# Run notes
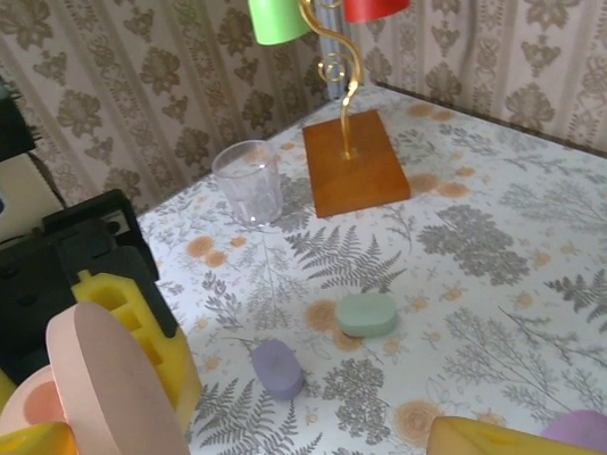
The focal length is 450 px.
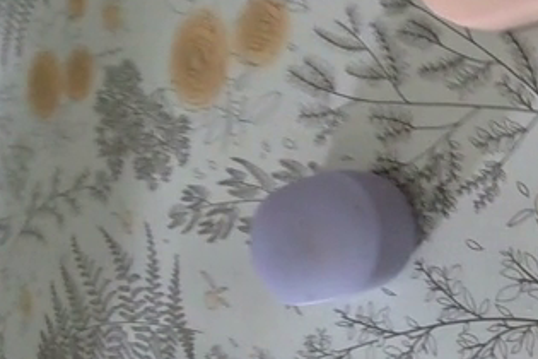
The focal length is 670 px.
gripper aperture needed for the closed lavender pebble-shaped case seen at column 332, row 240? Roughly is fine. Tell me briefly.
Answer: Close to 4 centimeters.
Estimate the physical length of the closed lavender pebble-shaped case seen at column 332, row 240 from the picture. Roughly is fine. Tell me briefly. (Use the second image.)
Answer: Maybe 6 centimeters.
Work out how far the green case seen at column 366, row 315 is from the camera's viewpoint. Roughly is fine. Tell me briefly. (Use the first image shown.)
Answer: About 43 centimeters from the camera.
